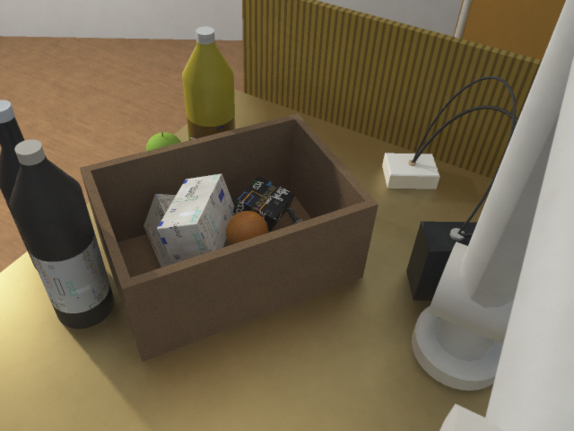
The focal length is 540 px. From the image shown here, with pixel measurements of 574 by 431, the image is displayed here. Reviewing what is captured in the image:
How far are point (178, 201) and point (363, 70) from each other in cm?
60.0

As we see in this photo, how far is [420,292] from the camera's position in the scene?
34.47 inches

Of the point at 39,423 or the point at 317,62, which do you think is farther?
the point at 317,62

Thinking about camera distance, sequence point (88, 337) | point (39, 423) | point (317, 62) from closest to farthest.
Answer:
point (39, 423) < point (88, 337) < point (317, 62)

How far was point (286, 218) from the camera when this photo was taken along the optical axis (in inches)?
39.94

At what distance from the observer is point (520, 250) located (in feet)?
1.909

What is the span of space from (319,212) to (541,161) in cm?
51.9

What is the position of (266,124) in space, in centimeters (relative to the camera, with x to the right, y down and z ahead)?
(-3.5, -15.8, 94.1)

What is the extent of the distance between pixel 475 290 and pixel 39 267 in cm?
57.4

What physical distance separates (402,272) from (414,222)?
0.431ft

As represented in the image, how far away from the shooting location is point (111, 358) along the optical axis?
79.5 centimetres

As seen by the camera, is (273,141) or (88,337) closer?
(88,337)

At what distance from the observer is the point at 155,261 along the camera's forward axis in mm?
927

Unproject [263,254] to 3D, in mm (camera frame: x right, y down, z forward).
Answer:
(-33, 54, 758)

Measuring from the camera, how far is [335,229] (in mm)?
798

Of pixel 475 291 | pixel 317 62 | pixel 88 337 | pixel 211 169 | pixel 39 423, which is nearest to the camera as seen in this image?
pixel 475 291

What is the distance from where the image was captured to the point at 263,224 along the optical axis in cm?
81.7

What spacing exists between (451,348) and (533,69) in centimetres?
57.7

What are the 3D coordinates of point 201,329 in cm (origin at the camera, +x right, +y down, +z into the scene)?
(-12.7, 16.8, 80.6)

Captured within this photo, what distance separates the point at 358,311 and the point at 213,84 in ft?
1.443

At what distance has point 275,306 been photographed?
859mm

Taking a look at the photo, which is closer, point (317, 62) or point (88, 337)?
point (88, 337)

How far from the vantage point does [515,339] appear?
0.696 feet
